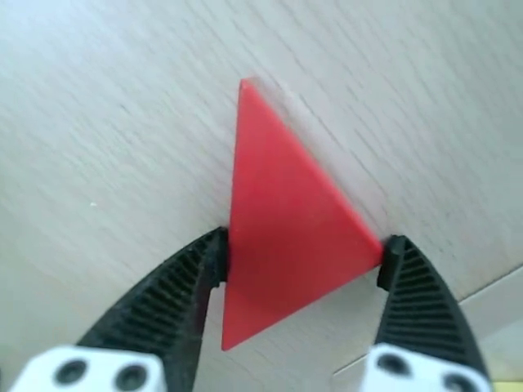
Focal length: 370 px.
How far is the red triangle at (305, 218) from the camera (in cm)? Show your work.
Physical size ≈ 4.0 cm
Edges: (231, 214), (363, 222)
Size in the image = sqrt((363 - 231)^2 + (222 - 214)^2) = 132 px
Distance from the camera = focal length * physical size / size in the image = 370 * 4.0 / 132 = 11.2 cm
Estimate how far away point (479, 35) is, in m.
0.091
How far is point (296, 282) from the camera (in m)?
0.122
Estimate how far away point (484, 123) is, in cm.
10.0
